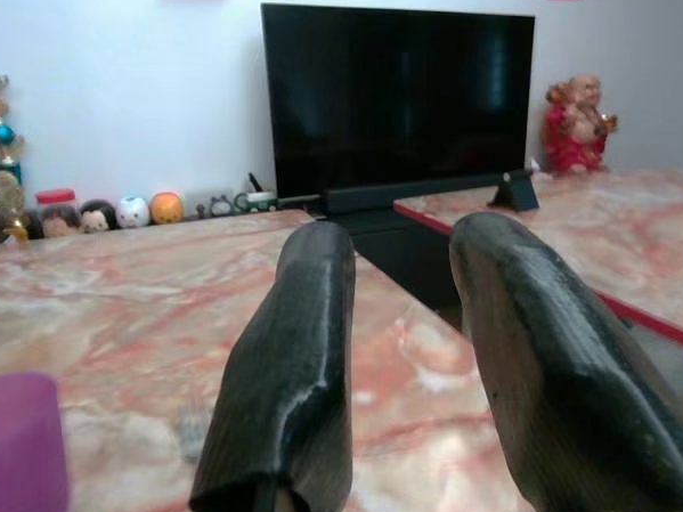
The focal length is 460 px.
Kindly provide the distance between the surface at (8, 138) and the surface at (398, 493). Use mm. A rough figure will do. Don't use digits.
Answer:
one thousand five hundred ninety-one millimetres
Roughly how much farther back than the surface at (365, 409) is the surface at (74, 212)? Use mm. A rough figure will do. Don't use digits.
Answer:
one thousand forty-five millimetres
distance camera the surface at (147, 314)
Use mm. A rough figure will do. Don't use digits.
Answer:
five hundred fifty-three millimetres
Please tell me the depth of the surface at (398, 493) as seen from the camera. Use mm. A rough figure will do. Don't use digits.
Answer:
two hundred eighty-seven millimetres
